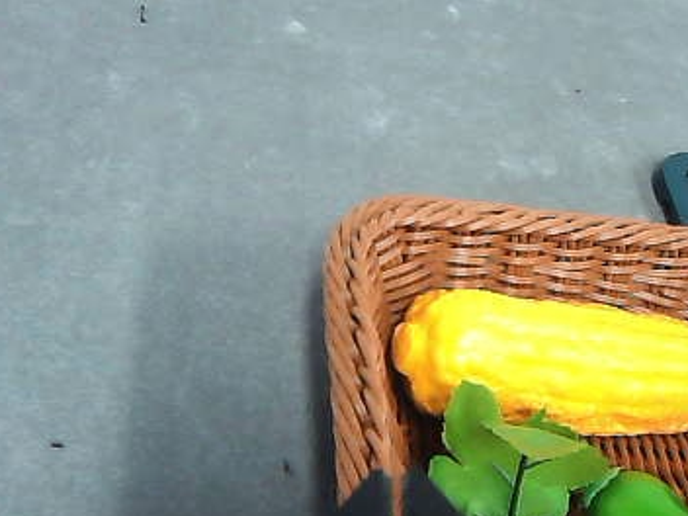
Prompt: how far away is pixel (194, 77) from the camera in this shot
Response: The depth is 17.4 inches.

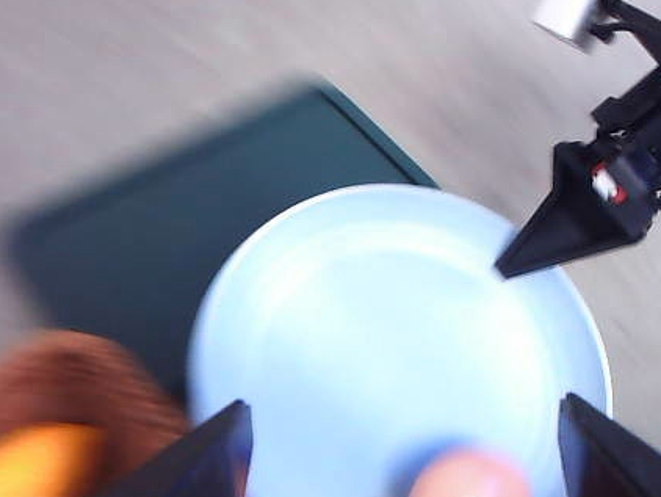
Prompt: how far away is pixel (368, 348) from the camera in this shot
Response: The depth is 13.3 inches.

